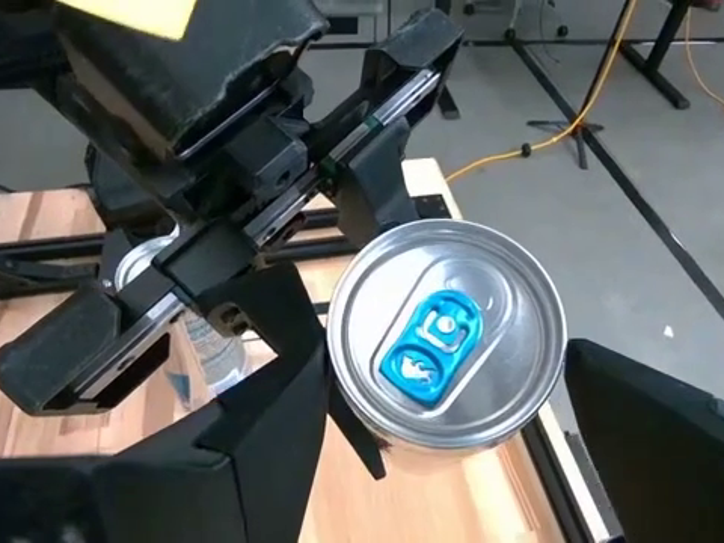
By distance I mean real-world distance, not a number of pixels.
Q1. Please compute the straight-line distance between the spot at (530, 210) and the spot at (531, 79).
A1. 3.6 ft

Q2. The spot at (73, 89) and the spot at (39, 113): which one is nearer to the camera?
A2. The spot at (73, 89)

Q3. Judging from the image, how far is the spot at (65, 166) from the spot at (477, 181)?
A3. 5.3 ft

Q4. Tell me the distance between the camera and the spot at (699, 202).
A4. 6.6 ft

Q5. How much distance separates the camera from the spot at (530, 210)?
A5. 6.4 ft

